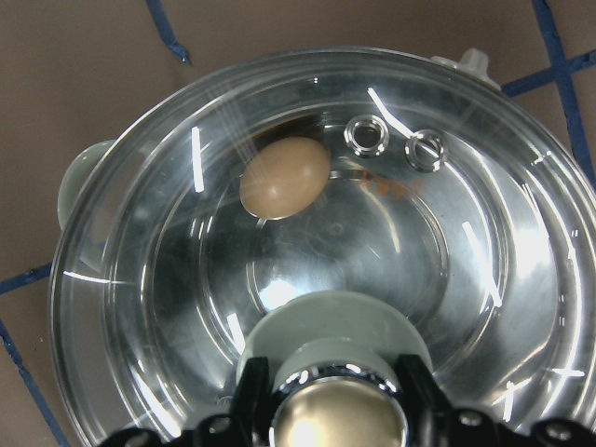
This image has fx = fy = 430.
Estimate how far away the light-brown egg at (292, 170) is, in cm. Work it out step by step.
Real span ≈ 6.1 cm
Edges: (250, 213), (320, 143)
Span in the image = √((320 − 250)² + (213 − 143)²) = 99 px
Distance from the camera = focal length × real span ÷ span in the image = 430 × 6.1 ÷ 99 = 26.5 cm
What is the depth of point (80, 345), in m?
0.196
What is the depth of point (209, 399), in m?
0.239
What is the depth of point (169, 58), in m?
0.306
